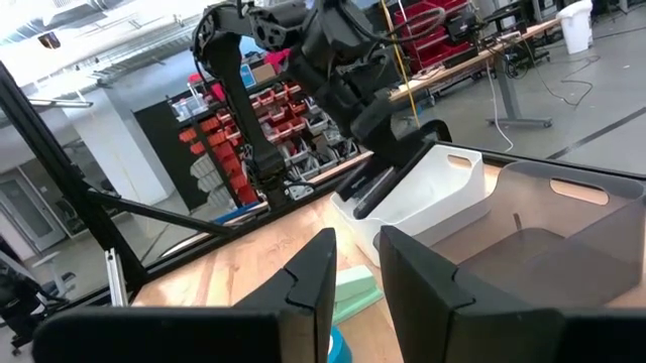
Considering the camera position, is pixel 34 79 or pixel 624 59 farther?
pixel 34 79

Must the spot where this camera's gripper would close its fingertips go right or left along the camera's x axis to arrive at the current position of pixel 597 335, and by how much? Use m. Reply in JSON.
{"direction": "right", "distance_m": 0.019}

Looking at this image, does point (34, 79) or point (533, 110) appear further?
point (34, 79)

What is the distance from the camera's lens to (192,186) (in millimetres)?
4188

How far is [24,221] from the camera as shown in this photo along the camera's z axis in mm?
4443

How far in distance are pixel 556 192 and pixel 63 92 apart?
5.789 meters

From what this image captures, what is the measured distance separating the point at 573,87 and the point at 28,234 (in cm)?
704.2

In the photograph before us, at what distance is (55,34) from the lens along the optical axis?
3993 mm

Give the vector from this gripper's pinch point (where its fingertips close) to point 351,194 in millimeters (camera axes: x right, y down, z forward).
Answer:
(31, -2, 404)

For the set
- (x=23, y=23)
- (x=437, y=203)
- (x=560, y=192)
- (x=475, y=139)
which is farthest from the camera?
(x=23, y=23)

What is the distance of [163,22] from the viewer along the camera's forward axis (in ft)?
14.376

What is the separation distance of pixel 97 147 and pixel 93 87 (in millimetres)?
846

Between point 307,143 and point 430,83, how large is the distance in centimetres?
109.1

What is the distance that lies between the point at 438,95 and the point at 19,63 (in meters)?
5.768

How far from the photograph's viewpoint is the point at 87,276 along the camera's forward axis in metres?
3.105

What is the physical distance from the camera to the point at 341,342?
309 millimetres

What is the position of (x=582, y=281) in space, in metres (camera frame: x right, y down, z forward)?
(0.224, 0.085, 0.281)

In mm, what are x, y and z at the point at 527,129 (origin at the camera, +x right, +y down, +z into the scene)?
(1860, -499, 2980)

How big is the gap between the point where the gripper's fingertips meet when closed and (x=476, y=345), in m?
0.061

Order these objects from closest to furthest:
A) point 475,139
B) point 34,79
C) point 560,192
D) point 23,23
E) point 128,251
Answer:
point 560,192
point 128,251
point 475,139
point 23,23
point 34,79

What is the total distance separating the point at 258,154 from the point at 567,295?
0.576 metres

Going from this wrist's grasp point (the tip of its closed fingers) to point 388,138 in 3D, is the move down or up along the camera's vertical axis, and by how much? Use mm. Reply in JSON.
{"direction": "up", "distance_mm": 80}

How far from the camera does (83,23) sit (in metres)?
3.990

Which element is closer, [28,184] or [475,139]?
[475,139]

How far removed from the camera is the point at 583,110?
2.833 m

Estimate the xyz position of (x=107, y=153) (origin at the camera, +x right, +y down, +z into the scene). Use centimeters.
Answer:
(-315.9, -43.7, 470.4)

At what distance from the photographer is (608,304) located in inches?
10.18
